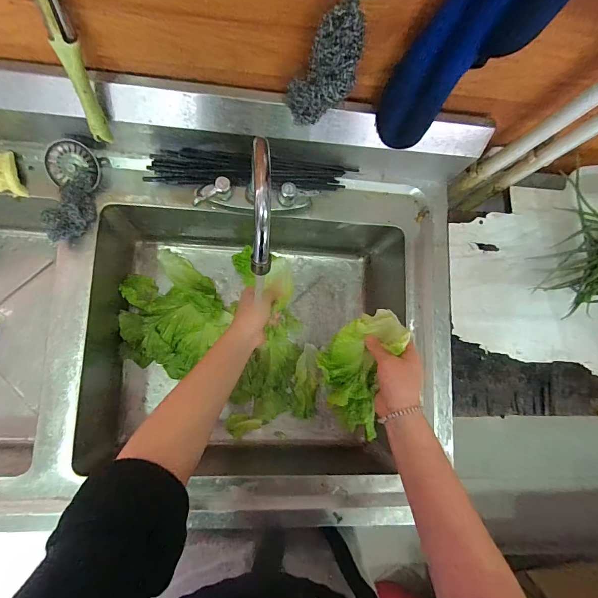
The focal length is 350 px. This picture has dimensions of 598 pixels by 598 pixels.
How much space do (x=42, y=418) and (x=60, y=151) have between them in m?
0.383

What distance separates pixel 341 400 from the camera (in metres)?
0.487

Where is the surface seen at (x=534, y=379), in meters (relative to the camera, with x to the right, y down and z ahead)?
(0.387, 0.132, 0.596)

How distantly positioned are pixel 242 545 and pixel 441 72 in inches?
25.04

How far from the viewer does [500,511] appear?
1424 millimetres

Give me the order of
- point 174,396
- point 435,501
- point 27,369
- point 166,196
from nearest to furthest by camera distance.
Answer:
point 435,501
point 174,396
point 166,196
point 27,369

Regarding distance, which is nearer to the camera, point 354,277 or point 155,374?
point 155,374

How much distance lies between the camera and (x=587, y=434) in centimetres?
136.1

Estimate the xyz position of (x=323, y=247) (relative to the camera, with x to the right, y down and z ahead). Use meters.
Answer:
(0.055, -0.115, 0.809)

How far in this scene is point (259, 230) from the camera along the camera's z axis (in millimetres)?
357

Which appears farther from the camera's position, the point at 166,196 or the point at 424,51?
the point at 166,196

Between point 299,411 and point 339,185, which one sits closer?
point 339,185

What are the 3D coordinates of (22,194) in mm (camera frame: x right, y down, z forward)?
(-408, -154, 509)

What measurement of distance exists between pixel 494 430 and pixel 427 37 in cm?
152.0

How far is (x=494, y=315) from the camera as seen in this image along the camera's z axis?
1.952ft

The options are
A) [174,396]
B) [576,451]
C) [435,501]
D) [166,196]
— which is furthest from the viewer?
[576,451]

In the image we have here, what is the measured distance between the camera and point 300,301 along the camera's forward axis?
75.0 centimetres

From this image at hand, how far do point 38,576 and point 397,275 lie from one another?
57.4cm

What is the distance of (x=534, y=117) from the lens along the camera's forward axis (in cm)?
50.9

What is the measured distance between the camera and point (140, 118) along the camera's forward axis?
1.536 feet

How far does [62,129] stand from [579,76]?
679 millimetres

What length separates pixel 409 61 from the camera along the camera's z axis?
1.340 ft

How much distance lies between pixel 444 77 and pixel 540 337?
0.438 meters
